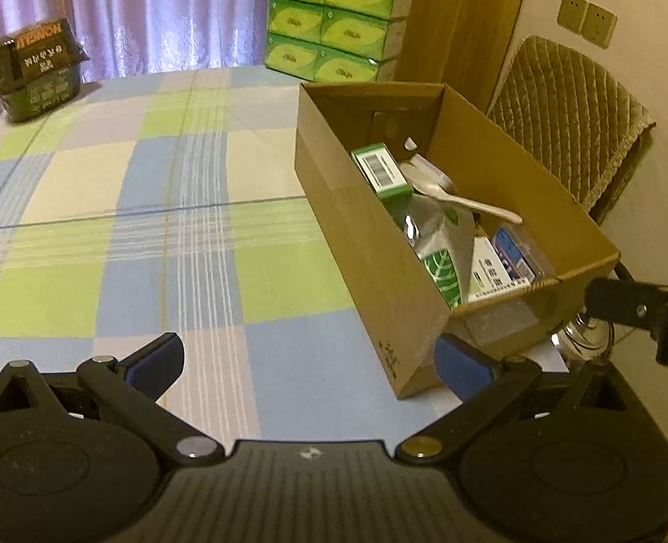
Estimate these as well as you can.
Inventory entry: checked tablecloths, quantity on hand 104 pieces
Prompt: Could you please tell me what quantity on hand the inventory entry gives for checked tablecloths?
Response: The entry gives a quantity on hand of 104 pieces.

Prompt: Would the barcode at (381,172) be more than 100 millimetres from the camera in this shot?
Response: yes

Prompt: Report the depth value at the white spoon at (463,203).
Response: Its depth is about 417 millimetres.

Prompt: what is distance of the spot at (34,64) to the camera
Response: Roughly 447 millimetres from the viewpoint.

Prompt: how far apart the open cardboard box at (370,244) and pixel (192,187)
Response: Looks like 268 millimetres.

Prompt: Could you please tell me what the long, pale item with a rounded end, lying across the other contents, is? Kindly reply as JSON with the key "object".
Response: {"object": "spoon"}

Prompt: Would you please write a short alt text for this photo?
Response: A robot gripper faces a table with a checked cloth and an open cardboard box holding assorted items.

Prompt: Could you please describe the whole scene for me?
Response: A black two-fingered gripper reaches over a table covered with a blue, green and cream checked cloth. An open cardboard box of mixed items sits on the right, with stacked green boxes and a dark container further back. Behind the table are a pale purple curtain, a wooden panel and a chair with a quilted cover.

